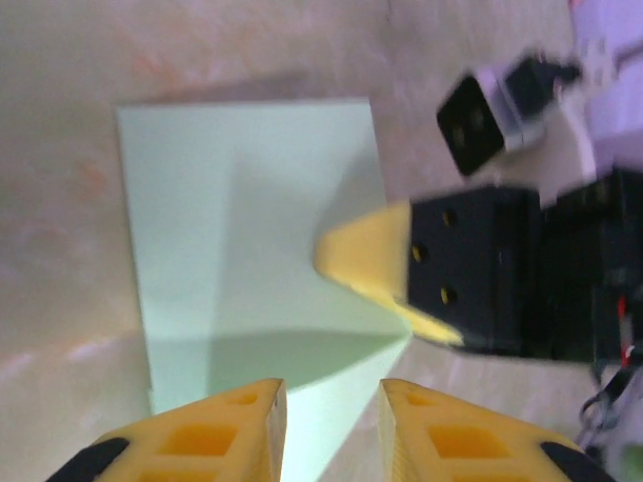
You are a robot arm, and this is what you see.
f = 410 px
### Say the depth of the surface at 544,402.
about 36.7 centimeters

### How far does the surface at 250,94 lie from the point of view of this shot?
about 18.8 centimeters

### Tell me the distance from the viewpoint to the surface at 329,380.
about 14.0 centimeters

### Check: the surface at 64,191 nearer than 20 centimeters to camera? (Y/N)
Y

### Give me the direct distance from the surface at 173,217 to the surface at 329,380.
about 8.2 centimeters

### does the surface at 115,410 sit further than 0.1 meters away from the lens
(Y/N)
Y

